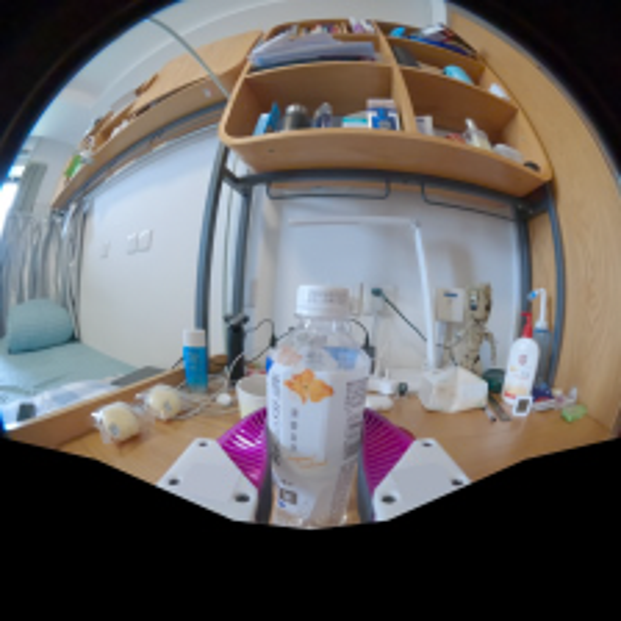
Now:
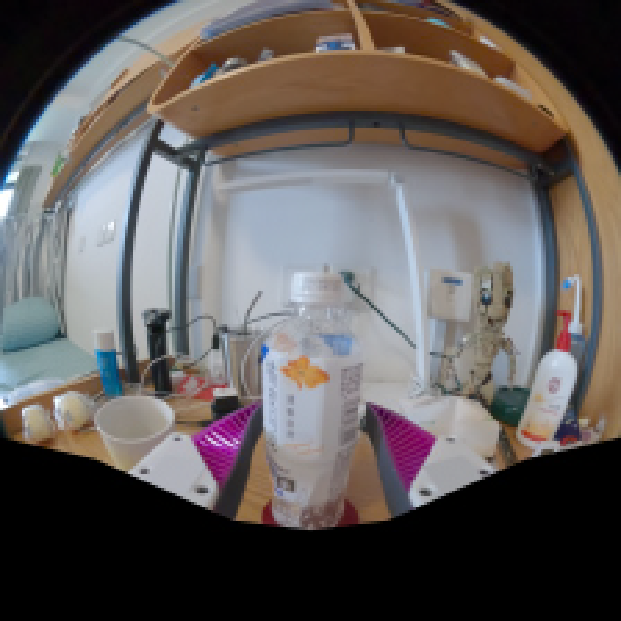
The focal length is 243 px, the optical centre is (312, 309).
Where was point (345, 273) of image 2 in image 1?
[375, 289]
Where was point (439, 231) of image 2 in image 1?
[442, 259]
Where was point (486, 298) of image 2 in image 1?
[473, 305]
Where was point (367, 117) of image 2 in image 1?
[399, 176]
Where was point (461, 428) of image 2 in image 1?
[463, 386]
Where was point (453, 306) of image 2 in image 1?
[451, 312]
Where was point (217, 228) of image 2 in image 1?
[270, 249]
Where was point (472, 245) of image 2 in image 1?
[465, 268]
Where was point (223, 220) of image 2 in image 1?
[275, 242]
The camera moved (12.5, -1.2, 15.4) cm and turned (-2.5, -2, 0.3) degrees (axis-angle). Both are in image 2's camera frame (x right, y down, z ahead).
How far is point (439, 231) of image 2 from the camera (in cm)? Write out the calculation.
Same point in image 1: (442, 259)
Lens distortion: too large to triangulate
Estimated depth ≈ 40.8 cm
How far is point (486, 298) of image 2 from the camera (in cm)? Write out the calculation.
Same point in image 1: (473, 305)
Lens distortion: too large to triangulate
Estimated depth ≈ 26.7 cm
